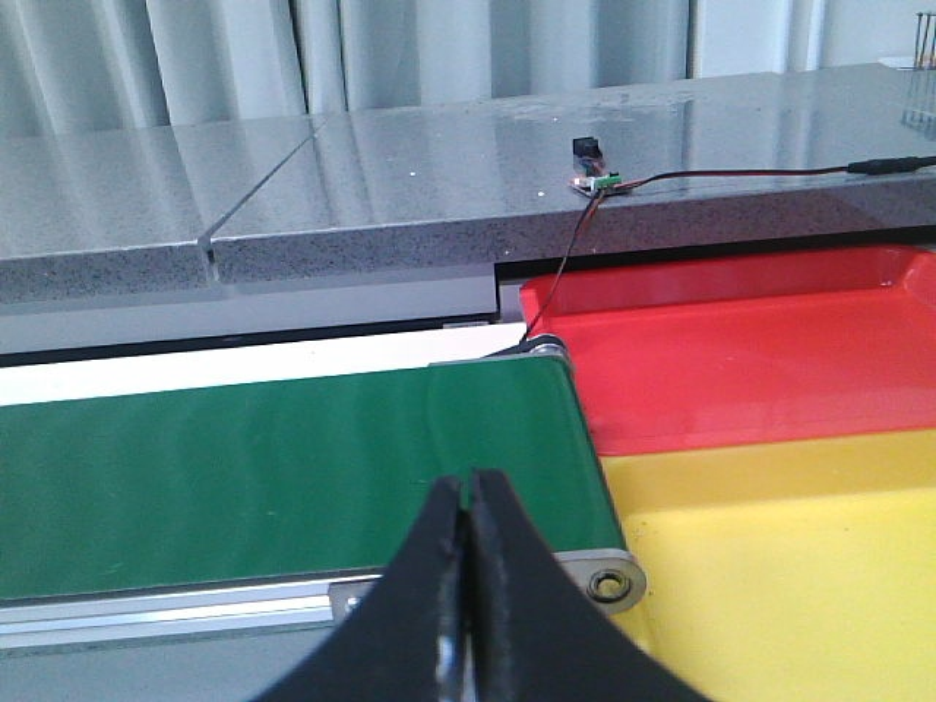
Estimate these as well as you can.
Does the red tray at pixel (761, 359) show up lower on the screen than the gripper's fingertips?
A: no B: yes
A
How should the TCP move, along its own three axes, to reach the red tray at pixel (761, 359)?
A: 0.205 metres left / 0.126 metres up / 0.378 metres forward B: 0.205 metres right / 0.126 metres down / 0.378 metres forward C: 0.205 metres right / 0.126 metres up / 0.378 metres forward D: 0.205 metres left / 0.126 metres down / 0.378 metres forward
B
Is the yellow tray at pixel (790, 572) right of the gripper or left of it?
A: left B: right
B
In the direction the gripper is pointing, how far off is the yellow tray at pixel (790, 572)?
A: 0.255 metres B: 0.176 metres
B
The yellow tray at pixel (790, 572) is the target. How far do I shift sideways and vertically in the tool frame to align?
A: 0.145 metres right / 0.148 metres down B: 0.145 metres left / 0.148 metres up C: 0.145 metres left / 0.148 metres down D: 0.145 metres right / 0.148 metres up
A
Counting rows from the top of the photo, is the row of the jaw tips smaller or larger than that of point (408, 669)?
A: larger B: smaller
B
